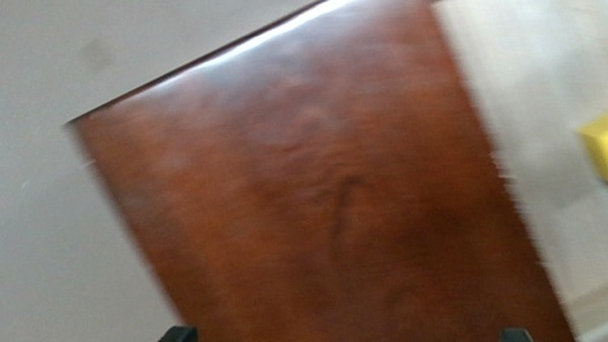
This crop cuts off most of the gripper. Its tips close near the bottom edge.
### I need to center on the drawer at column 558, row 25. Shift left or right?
right

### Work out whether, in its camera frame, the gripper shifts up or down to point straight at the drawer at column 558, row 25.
up

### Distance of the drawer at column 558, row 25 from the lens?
around 42.5 cm

